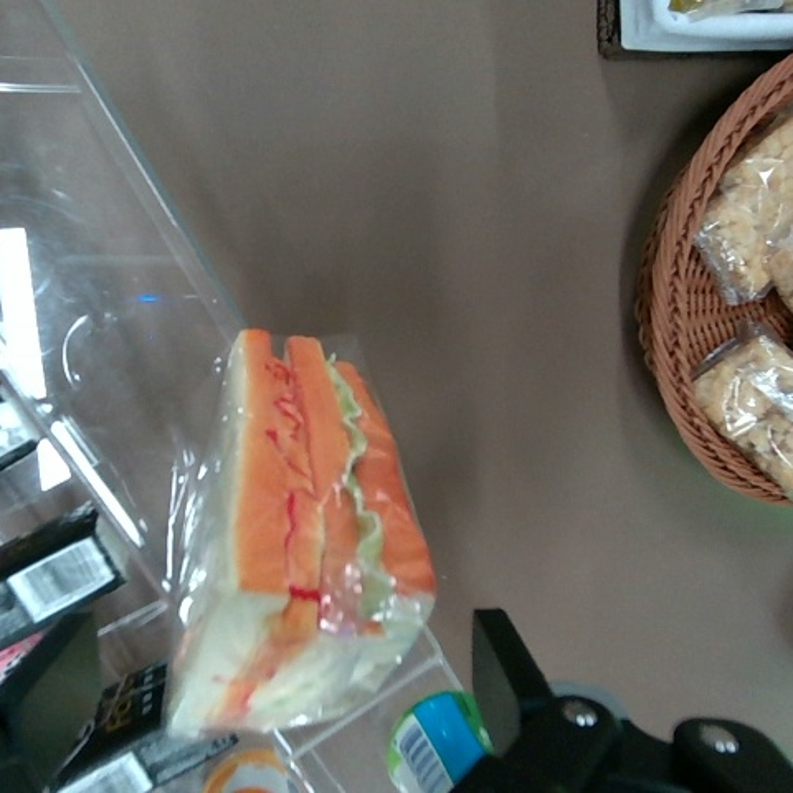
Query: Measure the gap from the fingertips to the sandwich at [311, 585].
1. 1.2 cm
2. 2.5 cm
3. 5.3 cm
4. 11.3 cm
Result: 2
